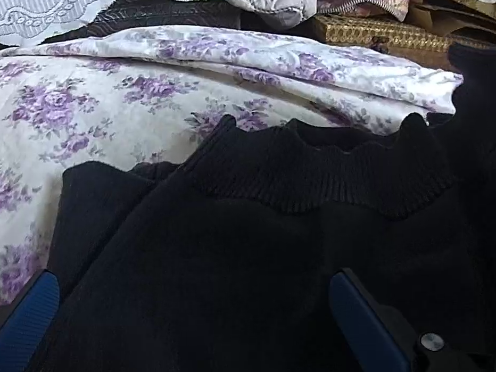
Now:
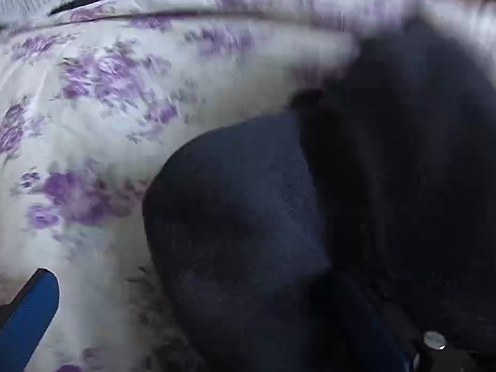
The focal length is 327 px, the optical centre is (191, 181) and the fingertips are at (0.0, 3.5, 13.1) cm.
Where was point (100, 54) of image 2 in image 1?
[51, 87]
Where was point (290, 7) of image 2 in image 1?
[216, 64]
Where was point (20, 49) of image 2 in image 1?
out of view
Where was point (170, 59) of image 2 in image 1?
[100, 99]
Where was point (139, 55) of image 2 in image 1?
[78, 92]
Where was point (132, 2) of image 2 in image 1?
[93, 45]
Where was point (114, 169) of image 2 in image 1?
[20, 178]
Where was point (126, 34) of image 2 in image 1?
[79, 73]
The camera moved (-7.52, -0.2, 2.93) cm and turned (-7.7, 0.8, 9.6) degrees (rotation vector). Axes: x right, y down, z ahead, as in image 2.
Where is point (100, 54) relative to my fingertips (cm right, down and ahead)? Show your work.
Same point in image 1: (51, 87)
Lens distortion: too large to triangulate
Depth ≈ 22.0 cm
Right of the camera ≈ -6.6 cm
Down from the camera ≈ -9.3 cm
From the fingertips = (right, down, depth) - fingertips = (-6.6, -9.3, 22.0) - (0.0, 3.5, 13.1) = (-6.6, -12.8, 8.9) cm
Between the fingers? no
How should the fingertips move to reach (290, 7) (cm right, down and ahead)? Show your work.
Same point in image 1: (216, 64)
Lens distortion: too large to triangulate
Depth ≈ 21.2 cm
Right of the camera ≈ 7.4 cm
Down from the camera ≈ -13.0 cm
From the fingertips = (right, down, depth) - fingertips = (7.4, -13.0, 21.2) - (0.0, 3.5, 13.1) = (7.4, -16.5, 8.1) cm
Between the fingers? no
